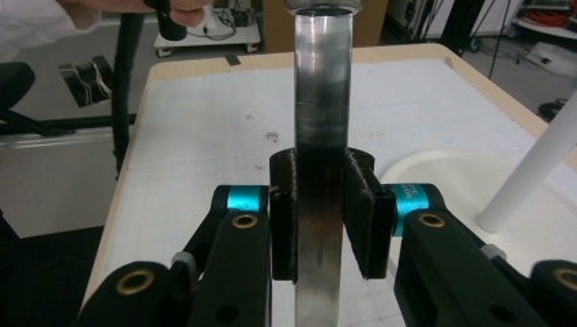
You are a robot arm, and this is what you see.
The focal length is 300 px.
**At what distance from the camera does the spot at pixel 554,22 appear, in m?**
~2.126 m

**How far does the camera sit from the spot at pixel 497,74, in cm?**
~189.6 cm

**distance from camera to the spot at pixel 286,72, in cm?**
~49.0 cm

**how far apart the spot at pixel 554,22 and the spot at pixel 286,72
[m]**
~2.668 m

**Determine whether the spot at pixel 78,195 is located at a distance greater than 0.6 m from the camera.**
Yes

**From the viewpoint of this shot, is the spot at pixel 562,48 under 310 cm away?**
Yes

